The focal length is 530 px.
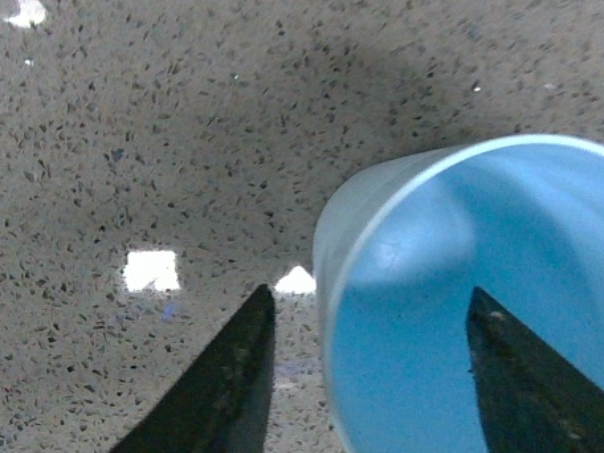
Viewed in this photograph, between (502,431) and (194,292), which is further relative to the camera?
(194,292)

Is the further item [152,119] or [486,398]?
[152,119]

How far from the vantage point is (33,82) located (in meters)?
0.157

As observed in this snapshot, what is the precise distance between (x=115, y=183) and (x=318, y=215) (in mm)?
64

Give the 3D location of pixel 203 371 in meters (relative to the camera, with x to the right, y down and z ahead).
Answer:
(-0.014, 0.021, 0.076)

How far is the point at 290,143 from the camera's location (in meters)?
0.169

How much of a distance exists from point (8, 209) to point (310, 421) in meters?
0.120

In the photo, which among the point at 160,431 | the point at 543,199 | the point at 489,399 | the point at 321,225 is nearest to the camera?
the point at 160,431

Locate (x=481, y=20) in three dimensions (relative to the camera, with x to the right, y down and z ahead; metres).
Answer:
(0.059, -0.068, 0.170)

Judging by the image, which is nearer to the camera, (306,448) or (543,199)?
(543,199)

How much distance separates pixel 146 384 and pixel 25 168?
0.257ft

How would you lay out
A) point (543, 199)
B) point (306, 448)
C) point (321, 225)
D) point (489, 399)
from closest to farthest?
point (489, 399) < point (543, 199) < point (321, 225) < point (306, 448)

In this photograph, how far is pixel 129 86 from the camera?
161 millimetres

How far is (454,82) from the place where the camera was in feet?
0.563

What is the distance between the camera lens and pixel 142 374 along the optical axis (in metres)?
0.176

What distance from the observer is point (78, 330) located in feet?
0.560

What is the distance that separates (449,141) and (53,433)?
162 millimetres

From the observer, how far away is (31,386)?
0.172m

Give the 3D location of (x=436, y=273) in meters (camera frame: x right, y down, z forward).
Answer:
(0.044, 0.015, 0.174)

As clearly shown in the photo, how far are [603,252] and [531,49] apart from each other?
87 millimetres

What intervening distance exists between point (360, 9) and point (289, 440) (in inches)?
5.74

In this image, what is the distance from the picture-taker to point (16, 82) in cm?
15.6

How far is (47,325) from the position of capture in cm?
16.9
